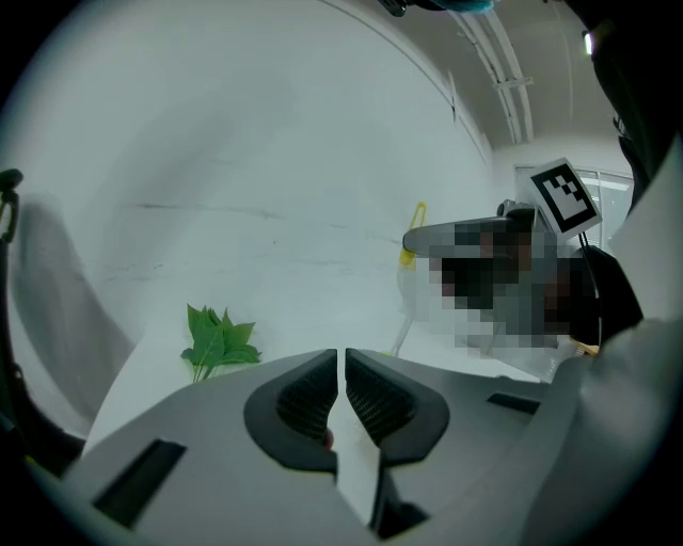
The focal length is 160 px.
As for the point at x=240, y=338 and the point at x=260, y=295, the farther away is the point at x=260, y=295.
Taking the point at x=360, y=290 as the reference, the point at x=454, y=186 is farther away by 0.261 m.
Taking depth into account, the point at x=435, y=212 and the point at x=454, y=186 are 0.327 m apart.
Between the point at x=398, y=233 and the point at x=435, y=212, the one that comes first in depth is the point at x=398, y=233.
